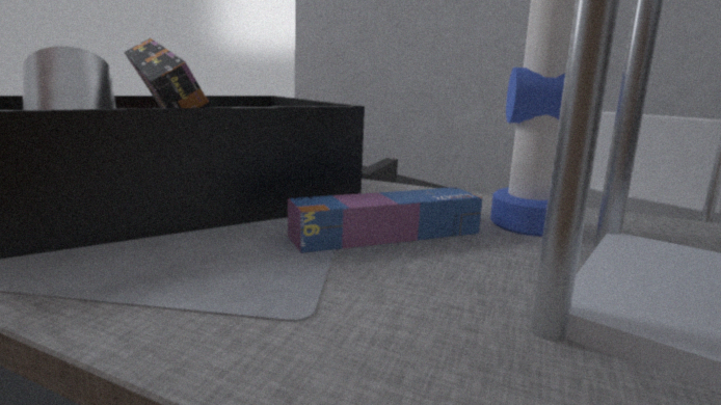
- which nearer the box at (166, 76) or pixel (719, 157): the box at (166, 76)
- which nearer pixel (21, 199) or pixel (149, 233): pixel (21, 199)
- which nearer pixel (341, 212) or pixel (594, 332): pixel (594, 332)
